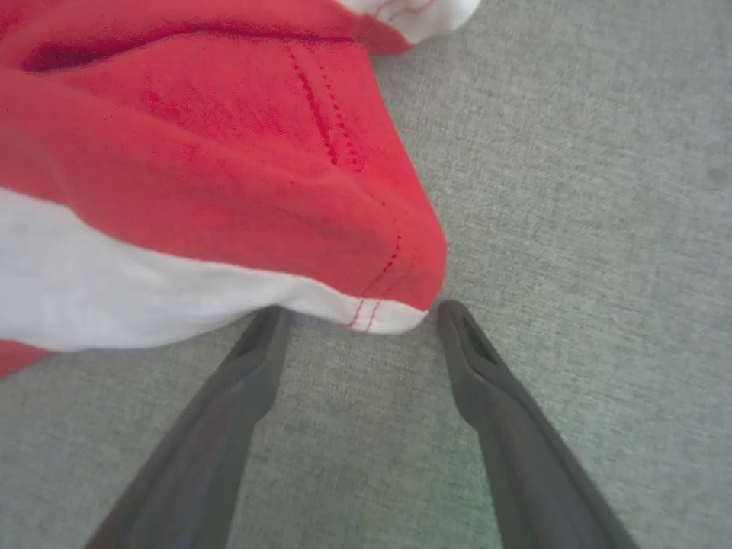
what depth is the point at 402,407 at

9.7 cm.

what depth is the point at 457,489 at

9.5 cm.

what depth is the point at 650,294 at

10.2 cm.

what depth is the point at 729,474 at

9.7 cm.

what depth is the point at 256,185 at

6.6 cm.

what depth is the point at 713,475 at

9.7 cm.

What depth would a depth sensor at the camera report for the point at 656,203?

10.6 cm.

